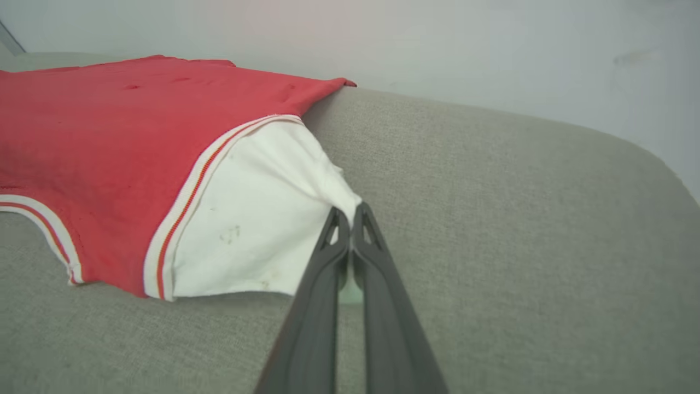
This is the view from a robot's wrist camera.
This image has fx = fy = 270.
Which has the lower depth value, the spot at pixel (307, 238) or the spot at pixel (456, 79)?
The spot at pixel (307, 238) is nearer the lens.

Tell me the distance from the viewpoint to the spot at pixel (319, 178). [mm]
About 127 millimetres from the camera.

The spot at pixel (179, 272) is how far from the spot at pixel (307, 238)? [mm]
approx 79 millimetres

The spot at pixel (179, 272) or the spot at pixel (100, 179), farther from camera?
The spot at pixel (100, 179).

